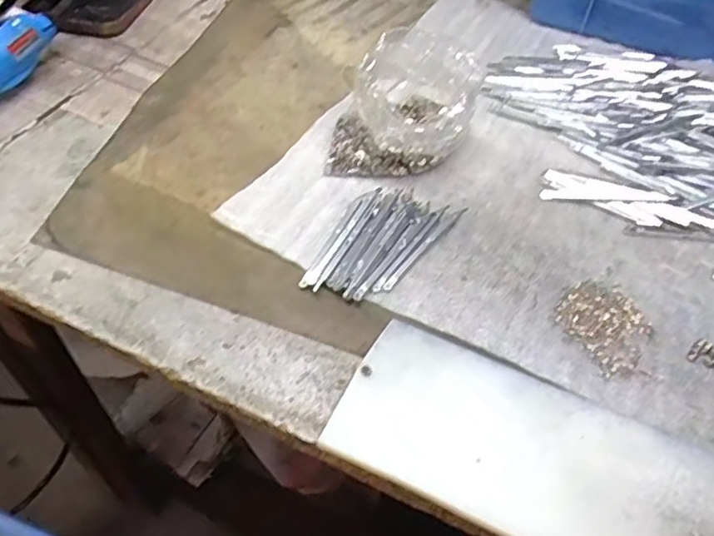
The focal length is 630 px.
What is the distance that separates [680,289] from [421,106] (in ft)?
0.768

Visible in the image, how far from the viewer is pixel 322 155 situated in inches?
19.23

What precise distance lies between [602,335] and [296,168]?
0.815ft

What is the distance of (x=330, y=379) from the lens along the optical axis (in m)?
0.373

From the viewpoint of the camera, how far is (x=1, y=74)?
482 mm

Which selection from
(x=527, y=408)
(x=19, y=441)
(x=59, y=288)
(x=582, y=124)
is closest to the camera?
(x=527, y=408)

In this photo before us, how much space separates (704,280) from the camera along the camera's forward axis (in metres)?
0.429

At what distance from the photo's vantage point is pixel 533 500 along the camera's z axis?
1.065 ft

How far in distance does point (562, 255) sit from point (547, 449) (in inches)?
5.94

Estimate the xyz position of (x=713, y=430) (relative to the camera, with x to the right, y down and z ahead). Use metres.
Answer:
(0.203, 0.092, 0.357)

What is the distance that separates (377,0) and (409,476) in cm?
48.5

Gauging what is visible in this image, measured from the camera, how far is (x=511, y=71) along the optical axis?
56.1 cm

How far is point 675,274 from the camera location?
43.3 cm

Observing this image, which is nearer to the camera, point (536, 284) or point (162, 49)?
point (536, 284)

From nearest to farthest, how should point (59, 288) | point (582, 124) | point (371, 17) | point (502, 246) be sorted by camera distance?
point (59, 288) < point (502, 246) < point (582, 124) < point (371, 17)

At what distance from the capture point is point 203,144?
491 millimetres

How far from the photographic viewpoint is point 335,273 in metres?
0.413

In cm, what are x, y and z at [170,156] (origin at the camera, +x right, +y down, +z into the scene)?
(-14.3, -8.5, 48.0)

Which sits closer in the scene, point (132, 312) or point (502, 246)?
point (132, 312)

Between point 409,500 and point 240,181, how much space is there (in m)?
0.256

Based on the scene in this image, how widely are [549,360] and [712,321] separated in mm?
116

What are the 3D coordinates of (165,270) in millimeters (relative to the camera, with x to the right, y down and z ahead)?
(-126, 1, 412)

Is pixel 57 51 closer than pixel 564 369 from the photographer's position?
No
